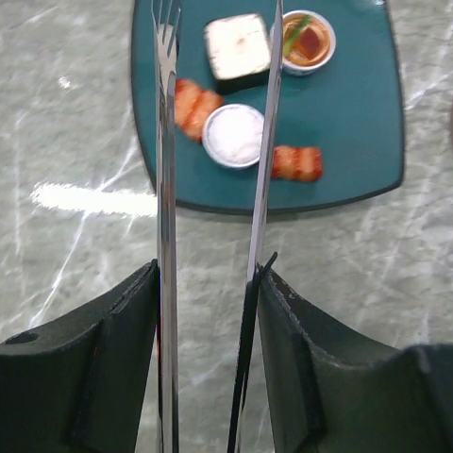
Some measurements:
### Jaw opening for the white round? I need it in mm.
37 millimetres

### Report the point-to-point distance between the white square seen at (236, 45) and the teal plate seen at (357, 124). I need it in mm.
99 millimetres

